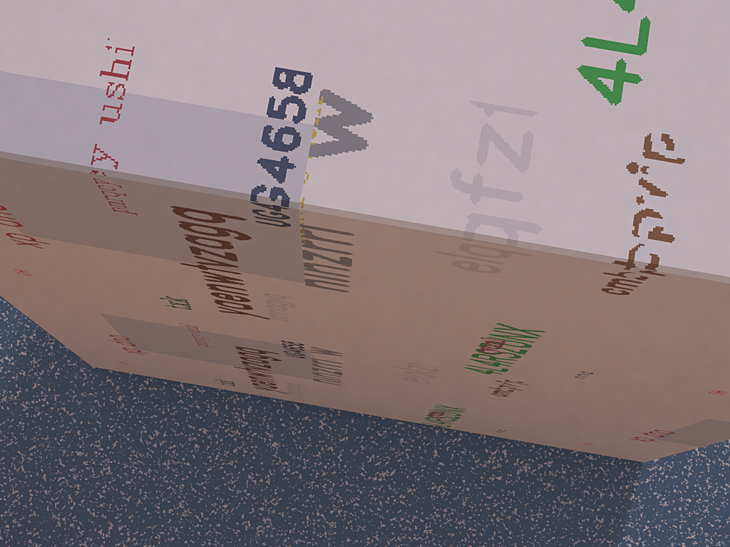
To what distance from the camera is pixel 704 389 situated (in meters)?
0.308

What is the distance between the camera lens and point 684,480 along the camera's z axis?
489 mm

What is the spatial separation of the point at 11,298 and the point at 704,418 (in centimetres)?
17.7

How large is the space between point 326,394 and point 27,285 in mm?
141

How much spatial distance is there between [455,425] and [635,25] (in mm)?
277

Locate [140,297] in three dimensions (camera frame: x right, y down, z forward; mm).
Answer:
(-50, 5, 316)

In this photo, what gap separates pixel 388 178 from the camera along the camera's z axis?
0.207 meters

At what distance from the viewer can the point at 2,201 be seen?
0.780 ft

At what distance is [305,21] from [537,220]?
4.6cm

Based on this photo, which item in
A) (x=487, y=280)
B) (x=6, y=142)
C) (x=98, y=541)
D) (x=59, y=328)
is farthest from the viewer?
(x=98, y=541)

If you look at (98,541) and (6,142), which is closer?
(6,142)

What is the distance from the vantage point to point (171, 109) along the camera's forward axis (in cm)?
20.8

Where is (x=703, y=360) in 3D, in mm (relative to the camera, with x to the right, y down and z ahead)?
(65, 17, 272)

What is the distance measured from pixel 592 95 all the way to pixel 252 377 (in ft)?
0.799

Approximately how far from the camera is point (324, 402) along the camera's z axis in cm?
47.3

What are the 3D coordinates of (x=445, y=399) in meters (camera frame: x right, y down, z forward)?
(0.023, 0.037, 0.408)

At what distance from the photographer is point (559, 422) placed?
1.363ft

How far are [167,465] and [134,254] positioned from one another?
0.232m

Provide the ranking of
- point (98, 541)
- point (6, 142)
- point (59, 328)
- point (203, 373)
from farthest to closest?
1. point (98, 541)
2. point (203, 373)
3. point (59, 328)
4. point (6, 142)

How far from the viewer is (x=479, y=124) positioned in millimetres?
209

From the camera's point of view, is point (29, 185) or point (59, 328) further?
point (59, 328)

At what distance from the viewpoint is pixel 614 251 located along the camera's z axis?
206 mm

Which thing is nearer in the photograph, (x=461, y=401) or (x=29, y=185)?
(x=29, y=185)
